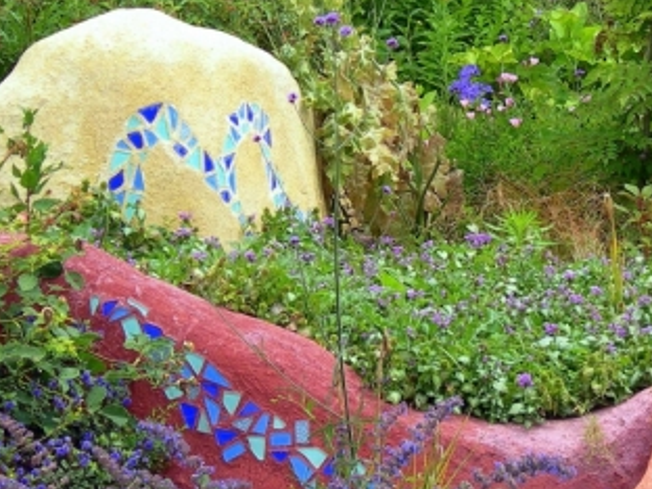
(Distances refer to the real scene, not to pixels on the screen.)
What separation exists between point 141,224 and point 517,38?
10.3 ft

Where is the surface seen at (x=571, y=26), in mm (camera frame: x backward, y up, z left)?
(-7568, 999, -1120)

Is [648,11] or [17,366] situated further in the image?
[648,11]

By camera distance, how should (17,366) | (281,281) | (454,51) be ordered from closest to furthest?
(17,366), (281,281), (454,51)

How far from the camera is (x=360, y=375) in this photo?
14.8ft

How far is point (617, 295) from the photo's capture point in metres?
4.92

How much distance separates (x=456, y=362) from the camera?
448 centimetres

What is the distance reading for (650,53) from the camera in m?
6.64

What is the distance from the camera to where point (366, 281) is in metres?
4.98

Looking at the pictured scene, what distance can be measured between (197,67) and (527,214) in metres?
1.21

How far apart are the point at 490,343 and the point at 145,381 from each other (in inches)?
37.7

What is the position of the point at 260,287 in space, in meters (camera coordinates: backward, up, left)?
(-4.75, -0.12, 0.18)

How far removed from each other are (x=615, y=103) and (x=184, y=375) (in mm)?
2632

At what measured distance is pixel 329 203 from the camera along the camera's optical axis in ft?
19.8

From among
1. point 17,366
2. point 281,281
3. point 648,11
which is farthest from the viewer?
point 648,11

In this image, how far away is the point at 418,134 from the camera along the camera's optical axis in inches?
246

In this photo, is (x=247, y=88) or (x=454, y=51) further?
(x=454, y=51)

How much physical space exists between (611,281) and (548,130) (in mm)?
1712

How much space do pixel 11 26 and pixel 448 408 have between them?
2534mm

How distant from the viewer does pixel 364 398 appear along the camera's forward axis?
4.39 metres

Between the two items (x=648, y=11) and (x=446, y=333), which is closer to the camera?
(x=446, y=333)

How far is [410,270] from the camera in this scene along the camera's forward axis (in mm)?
5113

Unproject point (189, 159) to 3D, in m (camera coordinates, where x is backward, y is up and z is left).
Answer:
(-5.19, 0.26, 0.42)
